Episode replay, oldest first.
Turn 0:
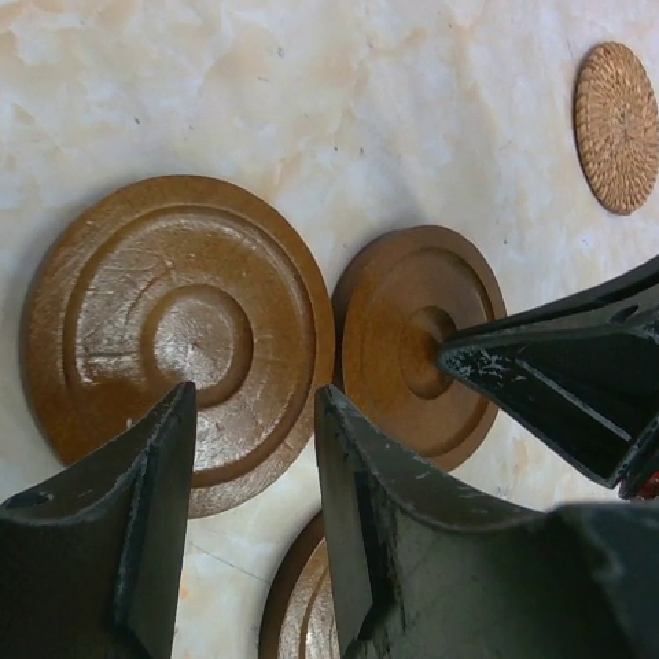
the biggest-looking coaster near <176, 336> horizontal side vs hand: left
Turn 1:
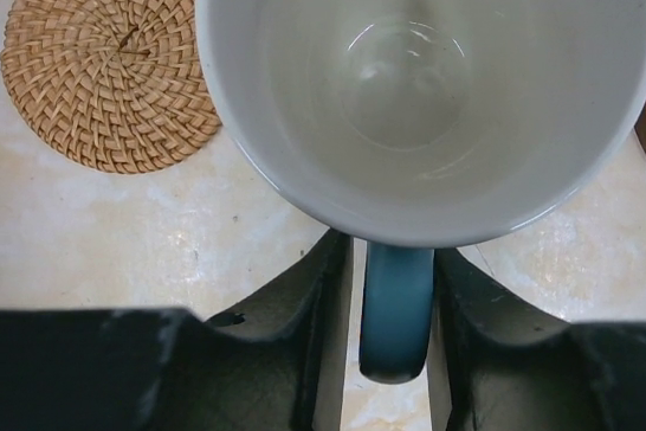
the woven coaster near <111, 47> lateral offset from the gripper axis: left by 11.0 cm
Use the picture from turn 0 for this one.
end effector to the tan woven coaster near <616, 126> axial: 23.4 cm
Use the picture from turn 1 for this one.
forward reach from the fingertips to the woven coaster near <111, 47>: 7.3 cm
